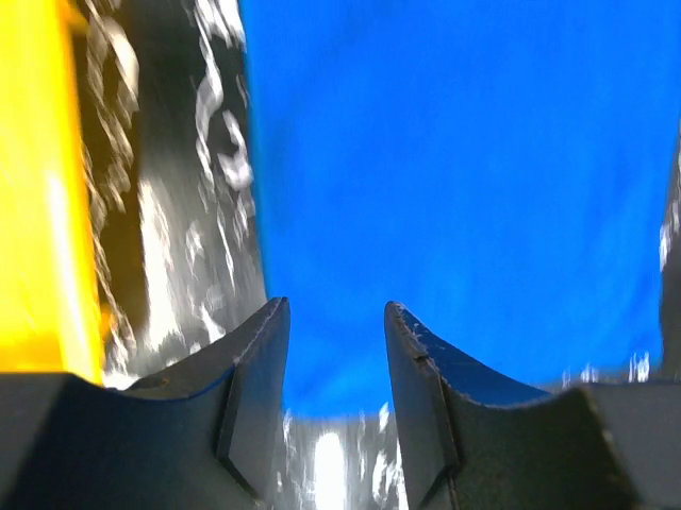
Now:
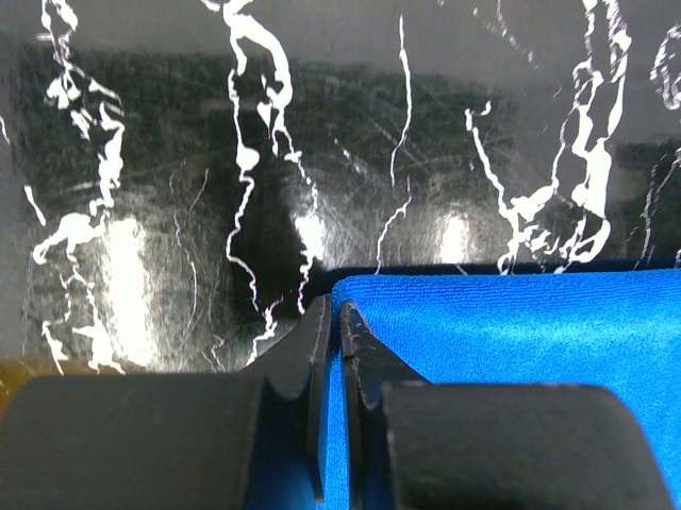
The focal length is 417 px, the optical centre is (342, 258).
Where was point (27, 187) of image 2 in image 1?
out of view
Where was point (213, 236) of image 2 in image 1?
out of view
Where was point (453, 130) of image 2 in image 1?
out of view
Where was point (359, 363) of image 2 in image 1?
on the gripper
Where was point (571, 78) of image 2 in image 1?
out of view
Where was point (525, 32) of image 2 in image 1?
out of view
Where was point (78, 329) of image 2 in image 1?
out of view
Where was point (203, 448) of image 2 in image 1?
on the gripper
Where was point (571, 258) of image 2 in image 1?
out of view
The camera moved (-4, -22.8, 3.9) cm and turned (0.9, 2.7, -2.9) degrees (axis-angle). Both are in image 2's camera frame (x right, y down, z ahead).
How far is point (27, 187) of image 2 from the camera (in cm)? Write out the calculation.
Match in image 1: out of view, so can't triangulate
Estimated depth ≈ 12.0 cm
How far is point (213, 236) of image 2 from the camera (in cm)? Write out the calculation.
Match in image 1: out of view, so can't triangulate
Estimated depth ≈ 13.7 cm
